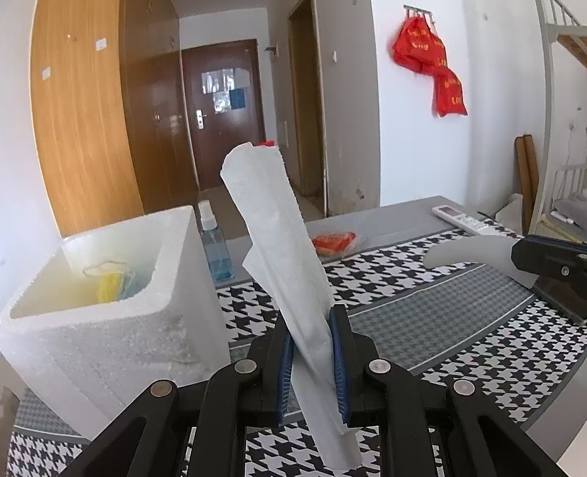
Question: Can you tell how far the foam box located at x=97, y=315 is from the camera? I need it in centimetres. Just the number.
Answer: 12.4

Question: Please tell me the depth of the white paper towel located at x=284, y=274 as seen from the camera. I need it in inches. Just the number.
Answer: 4.1

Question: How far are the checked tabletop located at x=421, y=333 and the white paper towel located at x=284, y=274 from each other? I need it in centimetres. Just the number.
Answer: 25.6

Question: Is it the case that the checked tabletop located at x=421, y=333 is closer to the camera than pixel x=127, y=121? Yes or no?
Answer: yes

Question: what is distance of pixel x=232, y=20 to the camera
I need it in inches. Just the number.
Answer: 112.1

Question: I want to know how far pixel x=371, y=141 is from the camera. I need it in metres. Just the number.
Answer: 1.437

